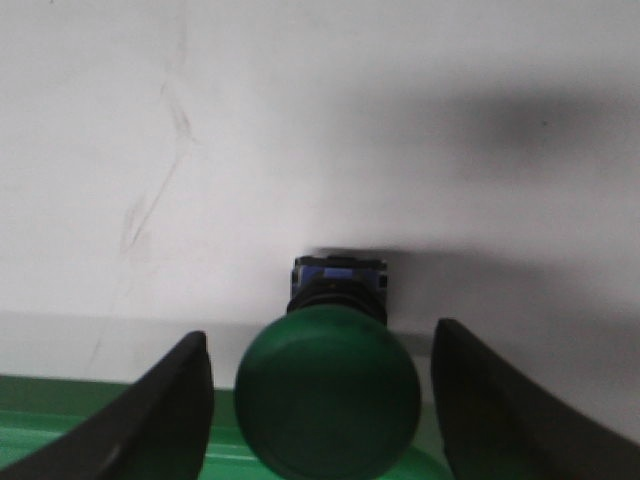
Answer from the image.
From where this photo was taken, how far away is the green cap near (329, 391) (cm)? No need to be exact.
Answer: 10
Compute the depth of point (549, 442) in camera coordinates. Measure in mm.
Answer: 68
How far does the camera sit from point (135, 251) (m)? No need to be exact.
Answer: 0.18
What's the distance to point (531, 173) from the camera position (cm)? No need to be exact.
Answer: 17
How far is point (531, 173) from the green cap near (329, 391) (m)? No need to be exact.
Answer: 0.11
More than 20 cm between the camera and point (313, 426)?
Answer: no
